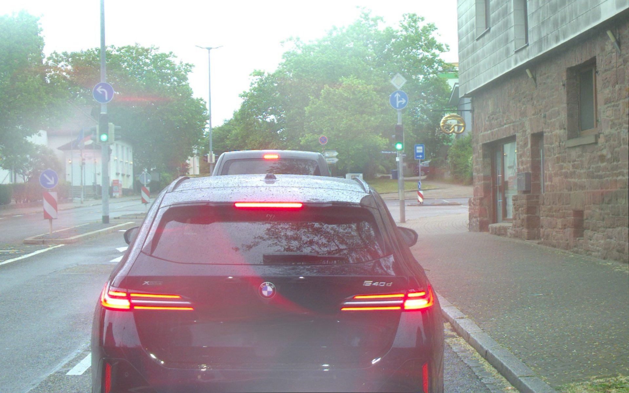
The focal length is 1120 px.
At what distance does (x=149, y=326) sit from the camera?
17.4 ft

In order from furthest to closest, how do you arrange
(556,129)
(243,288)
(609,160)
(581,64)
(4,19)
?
(4,19) > (556,129) > (581,64) > (609,160) > (243,288)

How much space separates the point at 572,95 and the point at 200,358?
1495 centimetres

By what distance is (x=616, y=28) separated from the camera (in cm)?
1686

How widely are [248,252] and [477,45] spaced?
21.7m

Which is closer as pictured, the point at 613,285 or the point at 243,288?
the point at 243,288

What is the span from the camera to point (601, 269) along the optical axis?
51.7ft

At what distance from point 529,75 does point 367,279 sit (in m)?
17.6

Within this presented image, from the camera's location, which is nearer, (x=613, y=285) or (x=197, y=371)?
(x=197, y=371)

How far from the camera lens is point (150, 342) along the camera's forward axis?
532cm

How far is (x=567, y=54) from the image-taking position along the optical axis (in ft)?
64.3

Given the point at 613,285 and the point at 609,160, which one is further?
the point at 609,160

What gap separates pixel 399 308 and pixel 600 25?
12495 millimetres

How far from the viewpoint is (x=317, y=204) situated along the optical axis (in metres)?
5.28

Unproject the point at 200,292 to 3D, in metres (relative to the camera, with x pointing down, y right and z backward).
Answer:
(0.48, -0.54, -5.38)

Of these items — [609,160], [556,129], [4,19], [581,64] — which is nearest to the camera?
[609,160]

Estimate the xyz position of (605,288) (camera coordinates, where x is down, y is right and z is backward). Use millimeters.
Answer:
(1147, 3512, -13463)

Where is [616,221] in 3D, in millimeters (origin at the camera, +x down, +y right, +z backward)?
(426, 4504, -16641)

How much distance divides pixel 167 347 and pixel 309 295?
72 centimetres

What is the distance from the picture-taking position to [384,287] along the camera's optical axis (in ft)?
17.5

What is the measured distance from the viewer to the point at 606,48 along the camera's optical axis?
17334 millimetres

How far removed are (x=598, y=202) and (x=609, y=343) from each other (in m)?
8.45

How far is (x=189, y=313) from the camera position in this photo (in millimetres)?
5300
